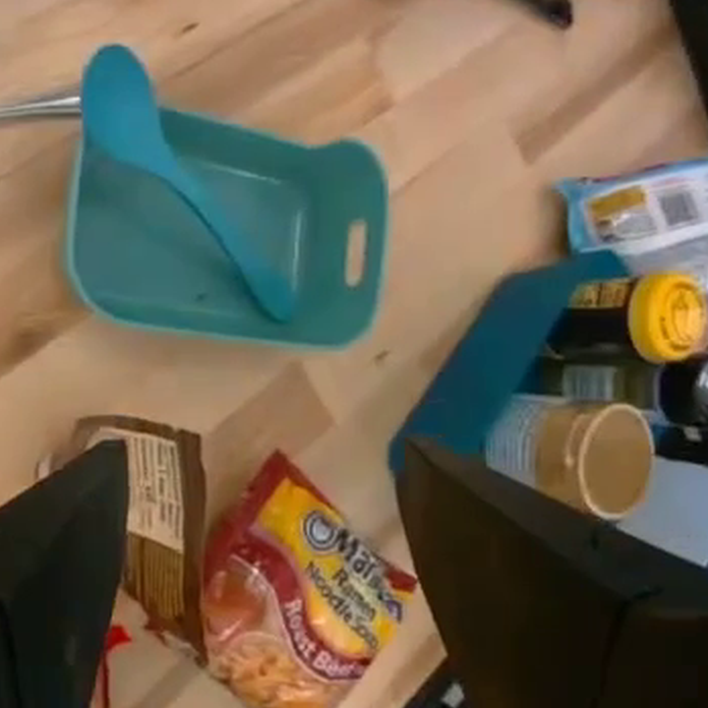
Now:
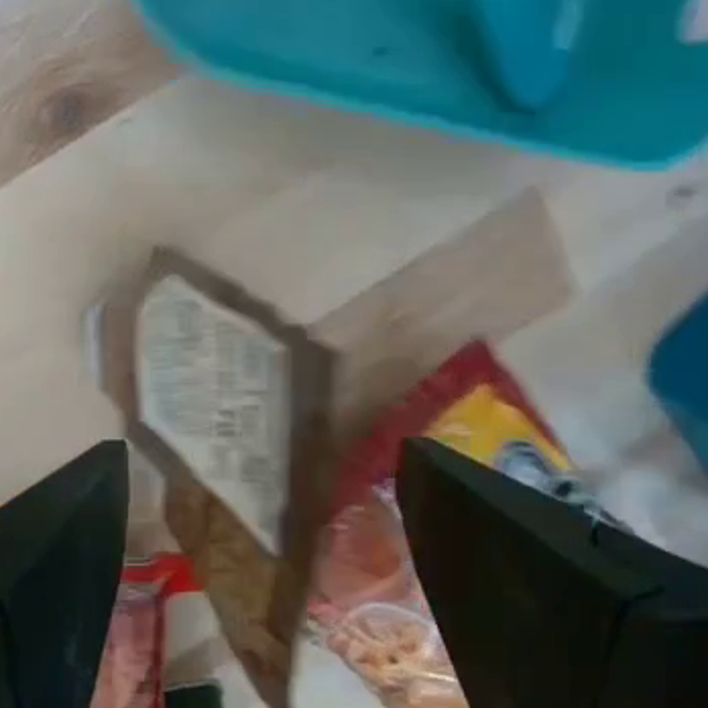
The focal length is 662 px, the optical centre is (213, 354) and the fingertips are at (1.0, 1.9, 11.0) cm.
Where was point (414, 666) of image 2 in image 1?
[277, 675]
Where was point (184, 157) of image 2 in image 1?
[94, 363]
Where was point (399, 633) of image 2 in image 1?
[264, 651]
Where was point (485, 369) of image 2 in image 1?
[285, 467]
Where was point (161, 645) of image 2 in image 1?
[108, 693]
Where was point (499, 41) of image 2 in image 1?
[260, 289]
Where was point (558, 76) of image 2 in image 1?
[293, 302]
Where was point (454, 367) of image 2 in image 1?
[267, 469]
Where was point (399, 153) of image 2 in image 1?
[217, 351]
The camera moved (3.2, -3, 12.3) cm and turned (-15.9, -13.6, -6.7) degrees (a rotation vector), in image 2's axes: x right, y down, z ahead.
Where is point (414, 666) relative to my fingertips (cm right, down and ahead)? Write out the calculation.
Same point in image 1: (277, 675)
Lens distortion: small
Without the rotation = (277, 675) rotated by (15.9, 13.6, 6.7) degrees = (403, 493)
Parallax in y = 493 - 666 = -173 px
Pixels from centre = 493 - 354 = 139 px
Depth = (focal length * move down - pixels from centre * move ahead) / parallax = (662 * (-3) - 139 * 12.3) / (-173) = (-1986 - 1709.7) / (-173) = -3695.7 / (-173) = 21.4 cm
Right of the camera = (x - centre x) * depth / focal length = (414 - 213) * 21.4 / 662 = 6.5 cm
Down from the camera = (y - centre y) * depth / focal length = (666 - 354) * 21.4 / 662 = 10.1 cm
Offset = (right, down, depth) - fingertips = (6.5, 10.1, 21.4) - (1.0, 1.9, 11.0) = (5.5, 8.2, 10.4) cm
Between the fingers? no
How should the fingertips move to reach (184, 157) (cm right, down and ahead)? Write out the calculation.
Same point in image 1: (94, 363)
Lens distortion: small
Without the rotation = (94, 363) rotated by (15.9, 13.6, 6.7) degrees = (262, 171)
Parallax in x = 262 - 184 = 78 px
Pixels from centre = 262 - 213 = 49 px
Depth = (focal length * move right - pixels from centre * move ahead) / parallax = (662 * 3.2 - 49 * 12.3) / 78 = (2118.4 - 602.7) / 78 = 1515.7 / 78 = 19.4 cm
Right of the camera = (x - centre x) * depth / focal length = (184 - 213) * 19.4 / 662 = -0.8 cm
Down from the camera = (y - centre y) * depth / focal length = (157 - 354) * 19.4 / 662 = -5.8 cm
Offset = (right, down, depth) - fingertips = (-0.8, -5.8, 19.4) - (1.0, 1.9, 11.0) = (-1.8, -7.7, 8.4) cm
Between the fingers? no
